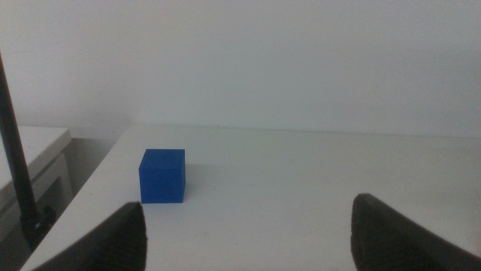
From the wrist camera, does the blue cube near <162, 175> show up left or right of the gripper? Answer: Left, no doubt.
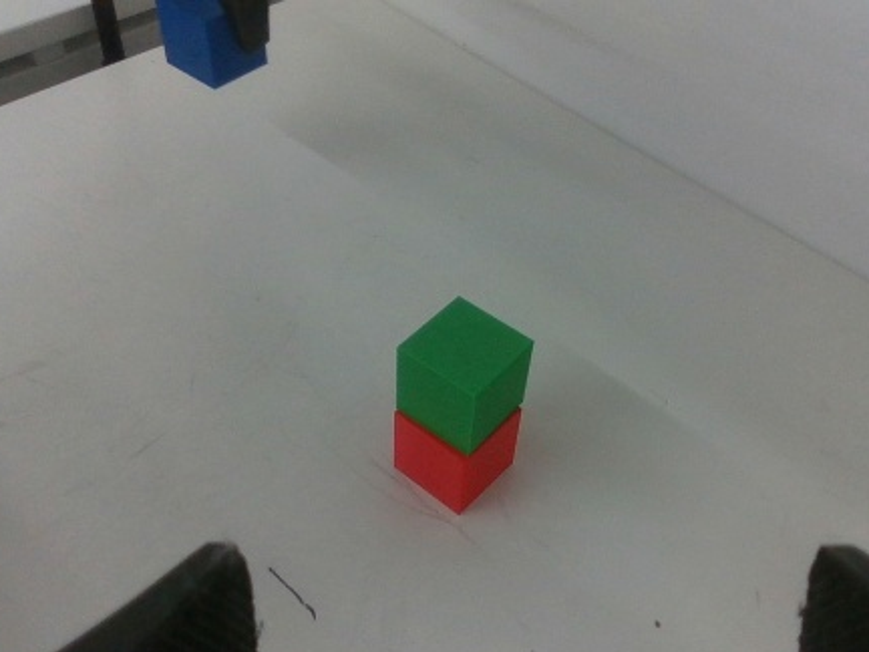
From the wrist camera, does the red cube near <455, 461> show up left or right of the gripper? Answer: Left, no doubt.
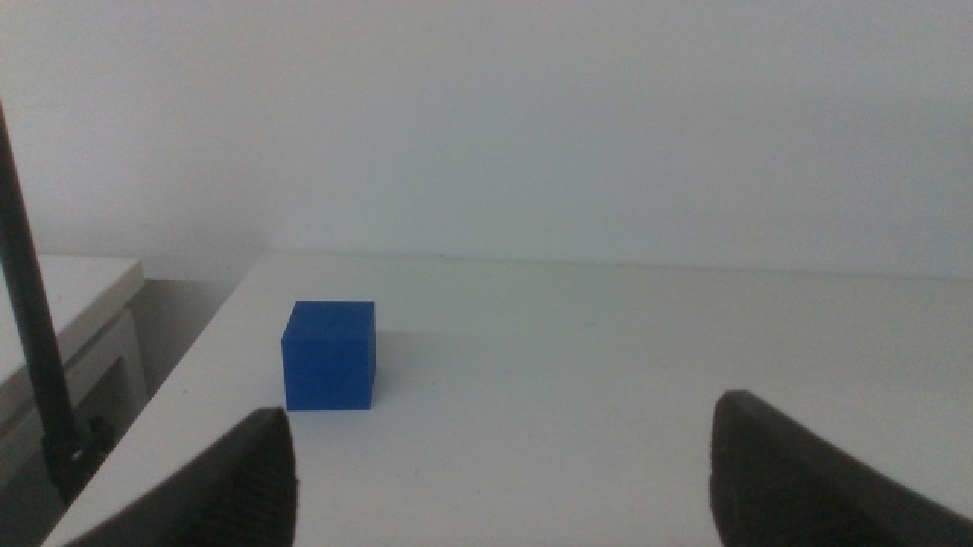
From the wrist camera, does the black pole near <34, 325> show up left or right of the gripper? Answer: Left, no doubt.
